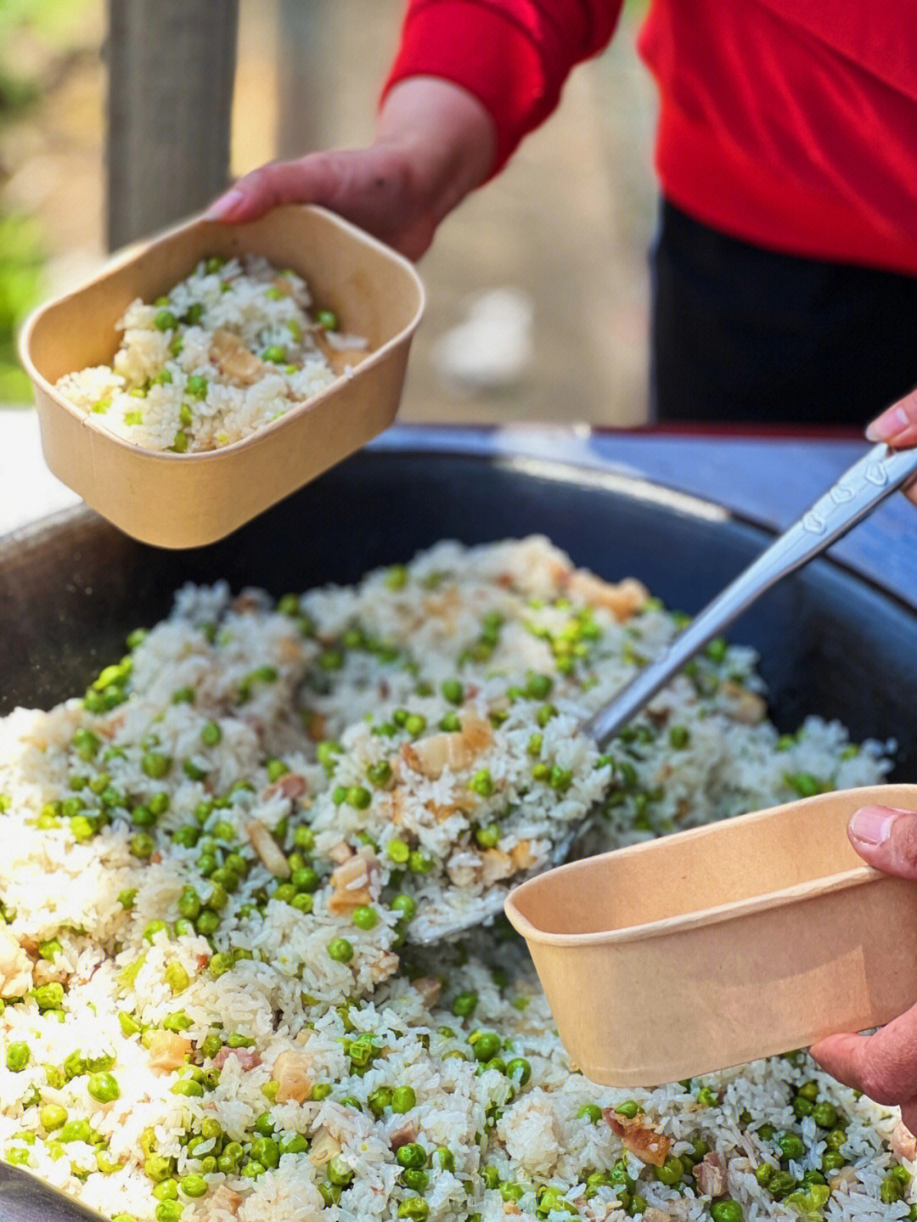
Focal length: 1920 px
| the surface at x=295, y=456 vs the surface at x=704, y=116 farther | surface at x=704, y=116 |
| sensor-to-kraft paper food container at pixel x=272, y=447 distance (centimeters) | 68.5 |
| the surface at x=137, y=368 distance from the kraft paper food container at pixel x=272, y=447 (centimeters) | 7.5 |
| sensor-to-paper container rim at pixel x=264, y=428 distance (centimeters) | 67.7 |
